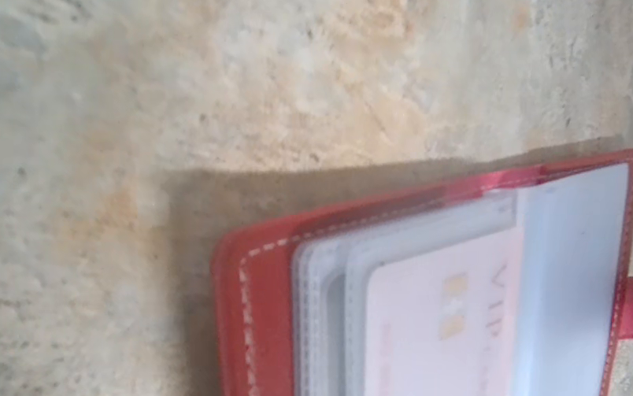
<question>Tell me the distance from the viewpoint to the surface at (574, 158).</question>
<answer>About 155 mm</answer>
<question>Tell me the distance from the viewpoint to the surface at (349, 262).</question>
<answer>About 89 mm</answer>
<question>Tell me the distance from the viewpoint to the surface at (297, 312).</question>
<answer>About 84 mm</answer>
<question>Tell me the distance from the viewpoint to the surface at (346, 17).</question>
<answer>About 94 mm</answer>
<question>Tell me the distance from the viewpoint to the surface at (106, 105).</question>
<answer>About 67 mm</answer>
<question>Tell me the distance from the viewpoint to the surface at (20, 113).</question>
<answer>About 60 mm</answer>
